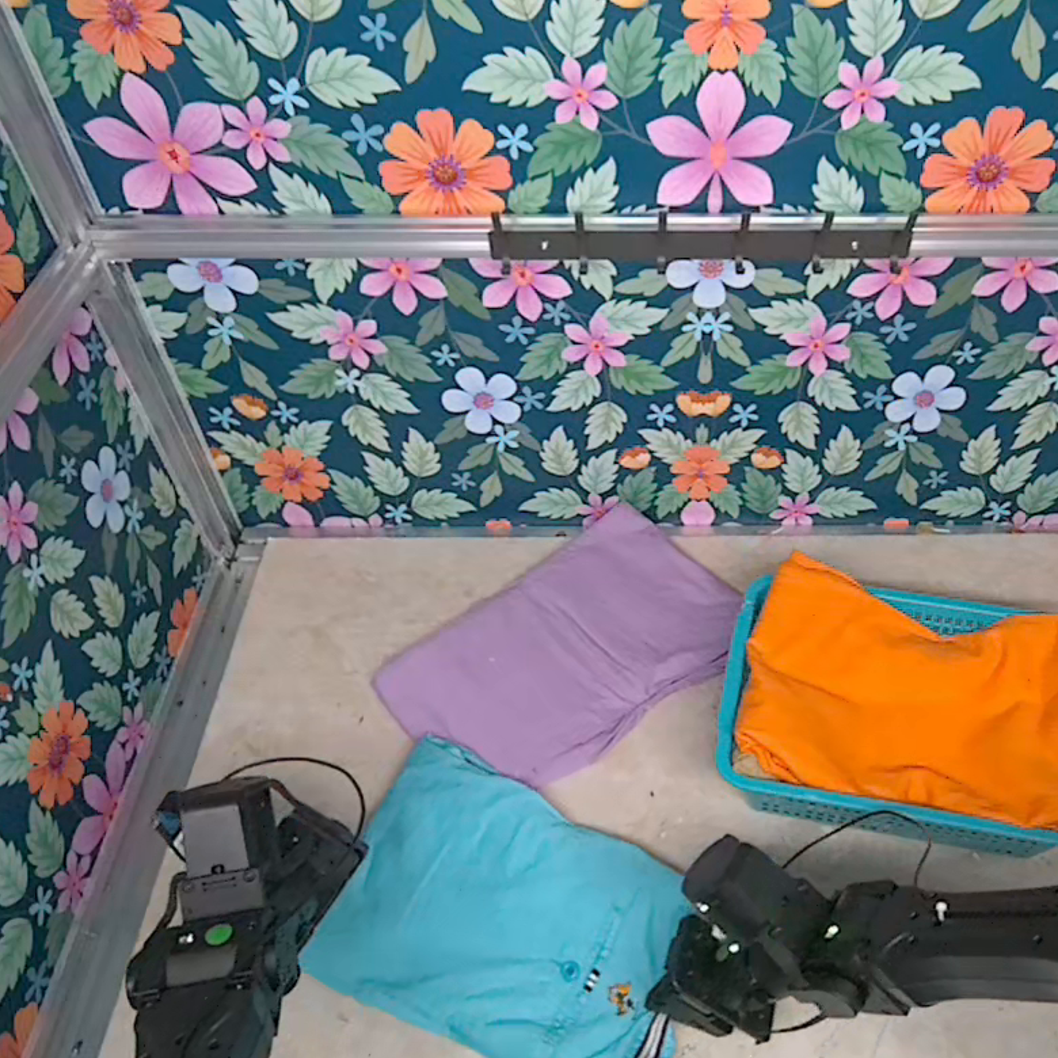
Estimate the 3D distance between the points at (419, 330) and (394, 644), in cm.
34.6
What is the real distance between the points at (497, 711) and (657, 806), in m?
0.20
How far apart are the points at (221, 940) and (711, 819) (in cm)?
50.5
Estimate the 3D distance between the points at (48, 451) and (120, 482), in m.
0.12
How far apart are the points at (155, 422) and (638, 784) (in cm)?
67.1
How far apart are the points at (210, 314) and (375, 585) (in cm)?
34.0
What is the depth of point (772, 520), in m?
1.25
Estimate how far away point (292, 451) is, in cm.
117.0
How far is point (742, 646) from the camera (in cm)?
98.9
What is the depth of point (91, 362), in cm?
100.3
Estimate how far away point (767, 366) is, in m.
1.09
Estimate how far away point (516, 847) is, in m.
0.92
